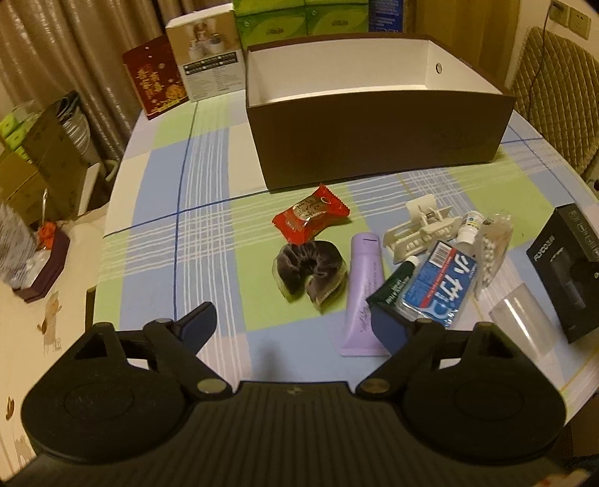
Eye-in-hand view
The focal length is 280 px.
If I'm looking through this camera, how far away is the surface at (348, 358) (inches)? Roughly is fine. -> 9 in
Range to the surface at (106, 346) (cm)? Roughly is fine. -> 7 cm
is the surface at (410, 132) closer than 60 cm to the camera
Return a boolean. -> true
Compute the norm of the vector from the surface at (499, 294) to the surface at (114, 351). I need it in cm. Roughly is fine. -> 31 cm
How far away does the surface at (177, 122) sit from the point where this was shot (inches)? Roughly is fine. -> 19 in
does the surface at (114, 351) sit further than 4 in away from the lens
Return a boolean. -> false
